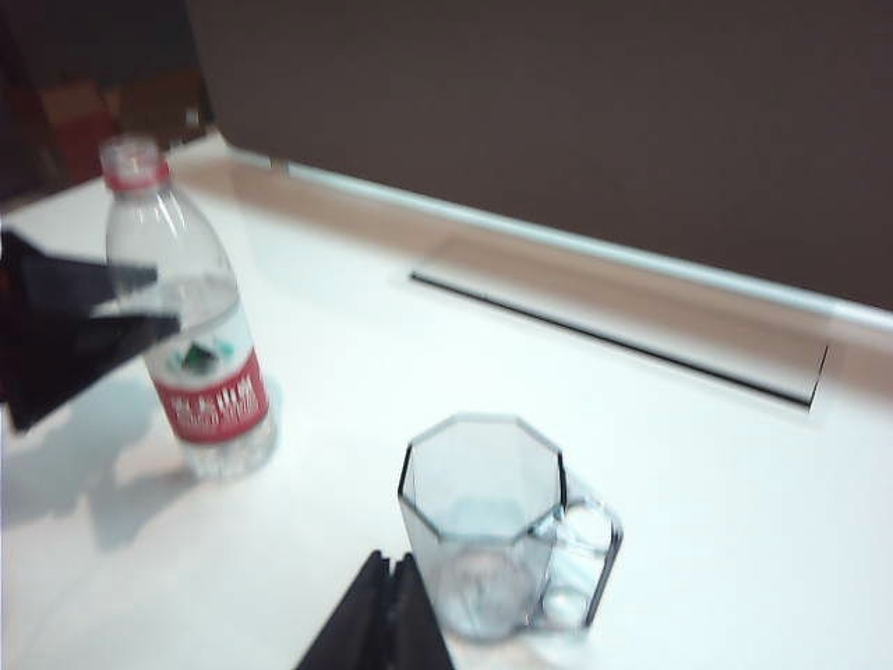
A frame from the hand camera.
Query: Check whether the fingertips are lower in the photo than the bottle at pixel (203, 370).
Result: Yes.
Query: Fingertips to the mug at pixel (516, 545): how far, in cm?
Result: Estimated at 18.9 cm.
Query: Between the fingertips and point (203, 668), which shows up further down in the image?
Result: In the image, point (203, 668) appears further down.
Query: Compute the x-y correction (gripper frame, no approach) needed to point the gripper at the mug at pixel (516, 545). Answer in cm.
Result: In the tool frame, pointing the fingers straight at the mug at pixel (516, 545) calls for a shift of 3.3 cm to the right and 13.9 cm down.
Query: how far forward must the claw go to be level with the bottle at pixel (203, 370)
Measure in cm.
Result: About 24.4 cm along the axis.
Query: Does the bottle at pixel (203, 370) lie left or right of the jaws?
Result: Left, I think.
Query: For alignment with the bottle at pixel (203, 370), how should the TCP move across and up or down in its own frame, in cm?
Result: It's 14.5 cm to the left and 13.4 cm down in the gripper's frame.
